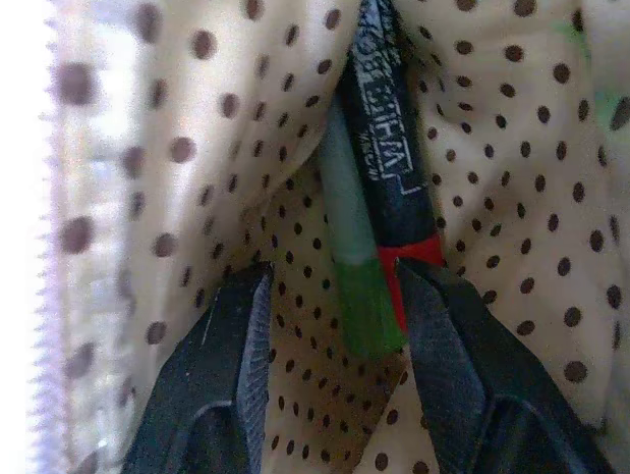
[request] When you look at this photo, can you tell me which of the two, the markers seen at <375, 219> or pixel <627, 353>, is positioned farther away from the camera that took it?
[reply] The markers seen at <375, 219> is deeper.
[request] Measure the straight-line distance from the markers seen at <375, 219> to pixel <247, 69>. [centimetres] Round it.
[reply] approx 6 cm
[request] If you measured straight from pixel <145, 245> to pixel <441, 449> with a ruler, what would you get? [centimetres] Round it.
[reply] About 6 cm apart.
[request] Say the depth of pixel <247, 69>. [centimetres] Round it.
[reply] It's about 7 cm away.
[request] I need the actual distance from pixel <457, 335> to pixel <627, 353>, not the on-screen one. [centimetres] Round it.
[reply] It's about 3 cm.
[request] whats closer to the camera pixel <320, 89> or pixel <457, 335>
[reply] Pixel <457, 335> is nearer.
